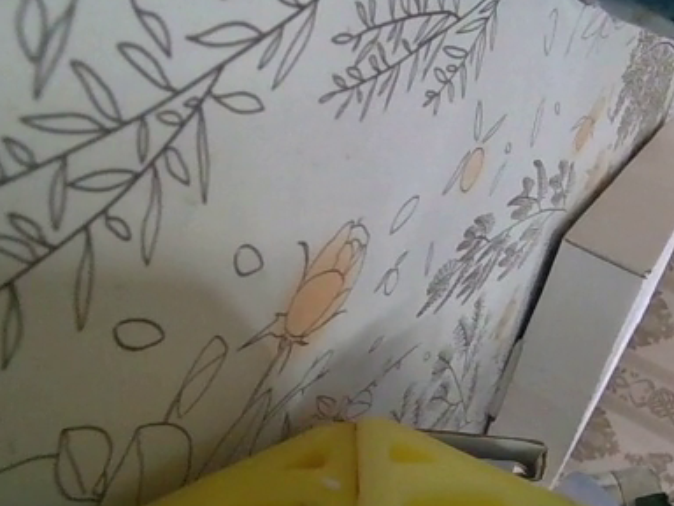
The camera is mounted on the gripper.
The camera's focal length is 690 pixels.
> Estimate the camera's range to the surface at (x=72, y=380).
It's roughly 0.062 m from the lens.
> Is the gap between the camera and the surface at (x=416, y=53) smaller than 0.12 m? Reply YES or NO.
YES.
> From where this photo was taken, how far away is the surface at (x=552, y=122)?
Close to 0.165 m.
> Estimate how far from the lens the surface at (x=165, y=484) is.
About 0.084 m.
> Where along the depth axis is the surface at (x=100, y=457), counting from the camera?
About 0.071 m.
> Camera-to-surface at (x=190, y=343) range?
Close to 0.075 m.
